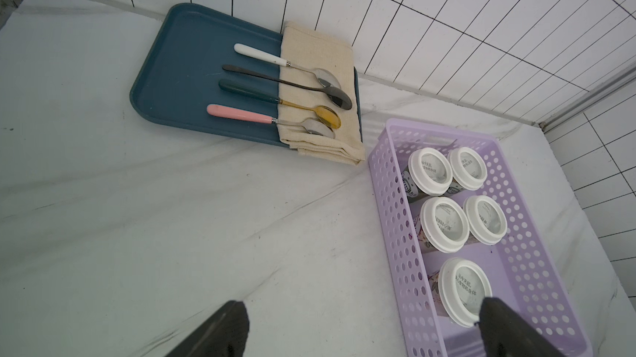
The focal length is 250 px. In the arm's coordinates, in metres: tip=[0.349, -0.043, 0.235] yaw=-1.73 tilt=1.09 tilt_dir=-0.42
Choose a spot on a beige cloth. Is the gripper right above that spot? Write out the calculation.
Beige cloth: at (311, 48)
Going straight down, the gripper lands at: (264, 326)
Offset right in the image: about 0.001 m
Offset up in the image: about 0.402 m
Image right, in the arm's axes = (cos(yaw), sin(yaw)) = (cos(-1.73), sin(-1.73)) = (-0.159, -0.987)
Image up, in the arm's axes = (-sin(yaw), cos(yaw)) = (0.987, -0.159)
Move = offset right * image right + offset up * image up = 0.001 * (-0.159, -0.987) + 0.402 * (0.987, -0.159) = (0.397, -0.065) m
Target = tip + move = (0.349, -0.043) + (0.397, -0.065) = (0.746, -0.108) m
Length of the move = sqrt(0.397^2 + (-0.065)^2) = 0.402 m
Lined up (within 0.02 m)? 0.402 >= 0.02, so no
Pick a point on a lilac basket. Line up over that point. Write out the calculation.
Lilac basket: at (541, 310)
Going straight down, the gripper lands at: (264, 326)
Offset right in the image: about 0.403 m
Offset up in the image: about 0.021 m
Image right, in the arm's axes = (cos(yaw), sin(yaw)) = (cos(-1.73), sin(-1.73)) = (-0.159, -0.987)
Image up, in the arm's axes = (-sin(yaw), cos(yaw)) = (0.987, -0.159)
Move = offset right * image right + offset up * image up = 0.403 * (-0.159, -0.987) + 0.021 * (0.987, -0.159) = (-0.043, -0.401) m
Target = tip + move = (0.349, -0.043) + (-0.043, -0.401) = (0.306, -0.444) m
Length of the move = sqrt((-0.043)^2 + (-0.401)^2) = 0.403 m
Lined up to begin with (within 0.02 m)? 0.403 >= 0.02, so no
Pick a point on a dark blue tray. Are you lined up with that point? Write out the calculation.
Dark blue tray: at (175, 88)
Going straight down, the gripper lands at: (264, 326)
Offset right in the image: about -0.165 m
Offset up in the image: about 0.258 m
Image right, in the arm's axes = (cos(yaw), sin(yaw)) = (cos(-1.73), sin(-1.73)) = (-0.159, -0.987)
Image up, in the arm's axes = (-sin(yaw), cos(yaw)) = (0.987, -0.159)
Move = offset right * image right + offset up * image up = -0.165 * (-0.159, -0.987) + 0.258 * (0.987, -0.159) = (0.281, 0.122) m
Target = tip + move = (0.349, -0.043) + (0.281, 0.122) = (0.630, 0.079) m
Length of the move = sqrt(0.281^2 + 0.122^2) = 0.306 m
Lined up (within 0.02 m)? 0.306 >= 0.02, so no
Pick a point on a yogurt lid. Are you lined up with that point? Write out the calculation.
Yogurt lid: at (467, 164)
Going straight down, the gripper lands at: (264, 326)
Offset right in the image: about 0.276 m
Offset up in the image: about 0.218 m
Image right, in the arm's axes = (cos(yaw), sin(yaw)) = (cos(-1.73), sin(-1.73)) = (-0.159, -0.987)
Image up, in the arm's axes = (-sin(yaw), cos(yaw)) = (0.987, -0.159)
Move = offset right * image right + offset up * image up = 0.276 * (-0.159, -0.987) + 0.218 * (0.987, -0.159) = (0.171, -0.307) m
Target = tip + move = (0.349, -0.043) + (0.171, -0.307) = (0.520, -0.350) m
Length of the move = sqrt(0.171^2 + (-0.307)^2) = 0.351 m
Lined up (within 0.02 m)? 0.351 >= 0.02, so no
